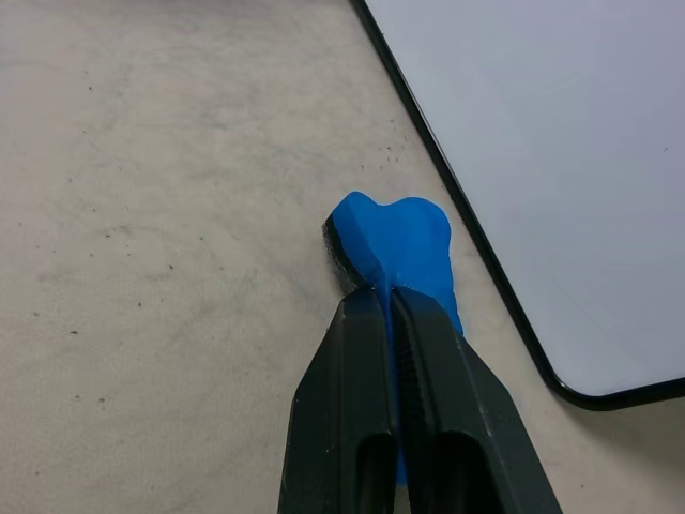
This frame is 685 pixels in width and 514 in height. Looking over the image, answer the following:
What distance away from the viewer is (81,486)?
0.082m

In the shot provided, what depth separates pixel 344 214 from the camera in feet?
0.366

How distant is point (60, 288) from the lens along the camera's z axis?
98mm

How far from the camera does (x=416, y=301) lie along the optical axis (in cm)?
8.5

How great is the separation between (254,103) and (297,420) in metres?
0.121

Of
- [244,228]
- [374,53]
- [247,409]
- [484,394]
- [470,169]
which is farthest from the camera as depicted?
[374,53]

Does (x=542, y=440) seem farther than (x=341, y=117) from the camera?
No

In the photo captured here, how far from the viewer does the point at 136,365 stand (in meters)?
0.096

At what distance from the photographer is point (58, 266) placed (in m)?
0.100

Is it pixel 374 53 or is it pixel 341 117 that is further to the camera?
pixel 374 53

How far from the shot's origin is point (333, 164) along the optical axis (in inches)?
5.93

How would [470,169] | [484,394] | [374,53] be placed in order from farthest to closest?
1. [374,53]
2. [470,169]
3. [484,394]

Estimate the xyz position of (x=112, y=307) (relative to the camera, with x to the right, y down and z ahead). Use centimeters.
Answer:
(-5.3, 1.2, 10.0)

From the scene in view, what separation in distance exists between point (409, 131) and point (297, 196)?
6.6 centimetres

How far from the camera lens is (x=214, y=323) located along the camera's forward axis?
10.7cm

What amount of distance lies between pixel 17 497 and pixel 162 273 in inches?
2.08

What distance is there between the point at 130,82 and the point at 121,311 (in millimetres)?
80

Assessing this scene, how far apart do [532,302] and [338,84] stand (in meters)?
0.112

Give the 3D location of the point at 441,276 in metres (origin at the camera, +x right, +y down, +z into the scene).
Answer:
(0.028, 0.005, 0.114)

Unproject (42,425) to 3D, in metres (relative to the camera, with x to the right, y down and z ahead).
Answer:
(-0.060, 0.034, 0.084)

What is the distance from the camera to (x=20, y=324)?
0.300 ft

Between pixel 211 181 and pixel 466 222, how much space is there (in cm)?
9.5

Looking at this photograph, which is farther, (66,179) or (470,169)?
(470,169)
